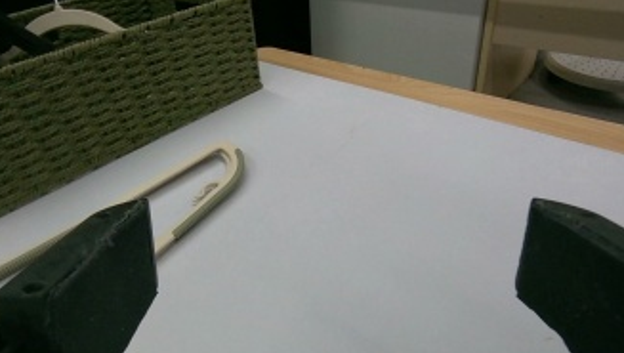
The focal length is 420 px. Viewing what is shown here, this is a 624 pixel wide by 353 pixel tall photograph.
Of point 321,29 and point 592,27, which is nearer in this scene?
point 592,27

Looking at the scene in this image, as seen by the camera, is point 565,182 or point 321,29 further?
point 321,29

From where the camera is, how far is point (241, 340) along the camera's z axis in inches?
9.66

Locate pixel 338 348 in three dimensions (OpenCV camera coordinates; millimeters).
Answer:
(15, 99, 236)

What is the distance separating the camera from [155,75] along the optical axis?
1.441 ft

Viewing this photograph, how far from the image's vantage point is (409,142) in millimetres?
412

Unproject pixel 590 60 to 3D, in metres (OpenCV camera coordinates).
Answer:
(1.125, -0.470, 1.718)

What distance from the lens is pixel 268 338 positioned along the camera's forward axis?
9.63 inches

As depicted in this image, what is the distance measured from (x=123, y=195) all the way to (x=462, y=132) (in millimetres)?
332

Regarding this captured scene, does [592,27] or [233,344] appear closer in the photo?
[233,344]

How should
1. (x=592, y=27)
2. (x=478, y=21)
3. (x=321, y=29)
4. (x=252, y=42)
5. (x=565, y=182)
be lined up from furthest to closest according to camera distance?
(x=321, y=29) → (x=478, y=21) → (x=592, y=27) → (x=252, y=42) → (x=565, y=182)

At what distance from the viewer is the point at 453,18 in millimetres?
1429

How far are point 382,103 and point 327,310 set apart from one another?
0.952 feet

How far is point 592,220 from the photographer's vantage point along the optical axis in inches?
3.26

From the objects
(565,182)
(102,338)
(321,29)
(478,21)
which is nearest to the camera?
(102,338)

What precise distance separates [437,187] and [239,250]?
0.559 feet

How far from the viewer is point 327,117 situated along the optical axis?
18.53 inches

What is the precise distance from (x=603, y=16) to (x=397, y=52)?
2.117 ft

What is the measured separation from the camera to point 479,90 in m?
1.510

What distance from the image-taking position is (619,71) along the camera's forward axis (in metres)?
1.595

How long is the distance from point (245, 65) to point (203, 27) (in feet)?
0.247

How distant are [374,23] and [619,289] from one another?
1.668 metres

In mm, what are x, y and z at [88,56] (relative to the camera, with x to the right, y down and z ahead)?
(-209, -113, 384)
